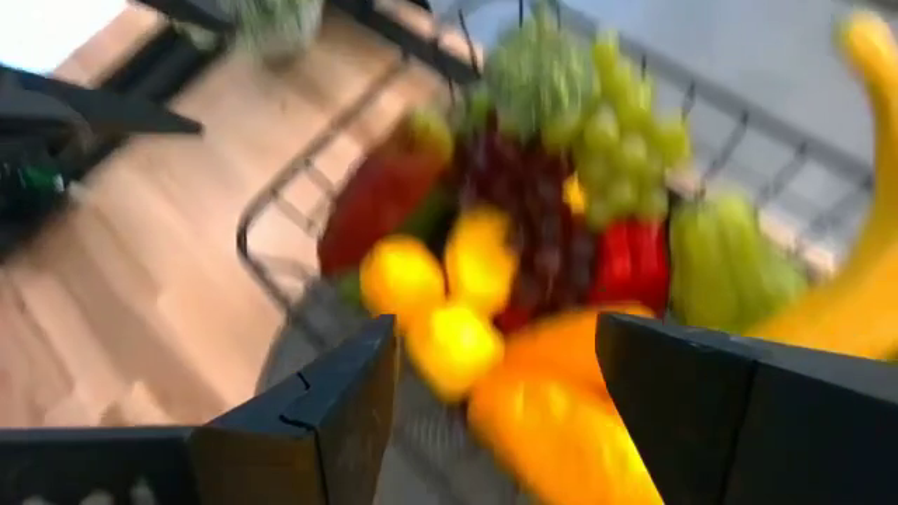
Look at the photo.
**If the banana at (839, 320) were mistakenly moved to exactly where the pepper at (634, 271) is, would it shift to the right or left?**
Left.

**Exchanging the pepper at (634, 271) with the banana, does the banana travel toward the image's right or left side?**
Left.

